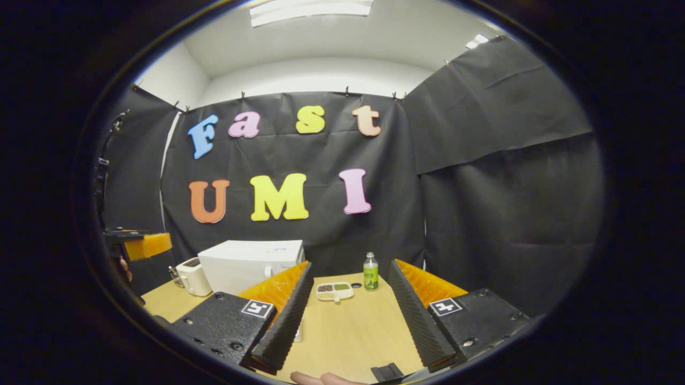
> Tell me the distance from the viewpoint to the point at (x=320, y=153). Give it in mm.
981
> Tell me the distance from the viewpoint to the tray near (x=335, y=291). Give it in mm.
644
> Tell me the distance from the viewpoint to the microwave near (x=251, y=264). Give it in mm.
500
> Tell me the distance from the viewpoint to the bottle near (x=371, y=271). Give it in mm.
627
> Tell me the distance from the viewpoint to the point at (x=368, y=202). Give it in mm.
982
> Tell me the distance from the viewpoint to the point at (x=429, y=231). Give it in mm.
927
